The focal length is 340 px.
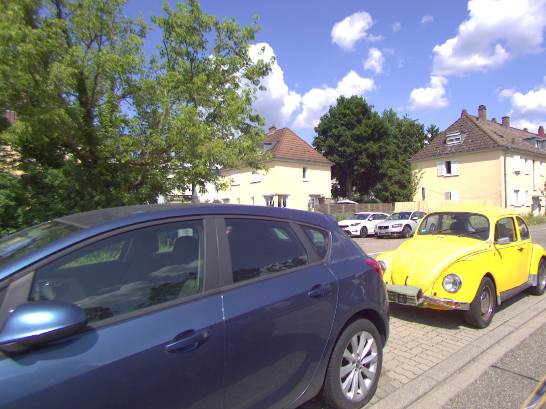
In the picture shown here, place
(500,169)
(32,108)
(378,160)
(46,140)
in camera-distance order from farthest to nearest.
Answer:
(378,160)
(500,169)
(46,140)
(32,108)

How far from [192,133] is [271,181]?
2398cm

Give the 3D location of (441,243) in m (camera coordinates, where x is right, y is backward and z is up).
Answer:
(2.30, -4.52, -0.52)

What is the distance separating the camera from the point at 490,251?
4.44 metres

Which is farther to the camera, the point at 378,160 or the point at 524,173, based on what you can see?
the point at 378,160

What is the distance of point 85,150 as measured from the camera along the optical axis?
1112cm

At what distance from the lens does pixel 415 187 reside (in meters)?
28.1

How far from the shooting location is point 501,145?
2745 centimetres

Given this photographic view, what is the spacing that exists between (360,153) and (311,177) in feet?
23.4

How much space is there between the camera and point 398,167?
53844mm

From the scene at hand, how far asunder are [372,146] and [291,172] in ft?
33.6

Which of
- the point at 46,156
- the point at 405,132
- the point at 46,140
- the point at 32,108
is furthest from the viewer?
the point at 405,132

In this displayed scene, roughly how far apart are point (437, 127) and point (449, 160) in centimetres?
1934

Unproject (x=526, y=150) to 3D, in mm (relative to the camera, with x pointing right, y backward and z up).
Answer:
(23098, -29588, 4692)

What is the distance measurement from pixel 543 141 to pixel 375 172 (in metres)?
17.4

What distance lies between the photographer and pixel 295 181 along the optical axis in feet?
112

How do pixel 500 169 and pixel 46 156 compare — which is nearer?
pixel 46 156

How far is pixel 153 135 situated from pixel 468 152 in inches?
1158

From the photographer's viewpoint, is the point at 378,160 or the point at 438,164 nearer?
the point at 438,164

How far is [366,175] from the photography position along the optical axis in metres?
42.7

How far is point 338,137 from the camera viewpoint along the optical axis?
123 feet

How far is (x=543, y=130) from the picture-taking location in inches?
1608

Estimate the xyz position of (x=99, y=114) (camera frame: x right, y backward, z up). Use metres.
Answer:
(-6.19, -12.41, 3.10)
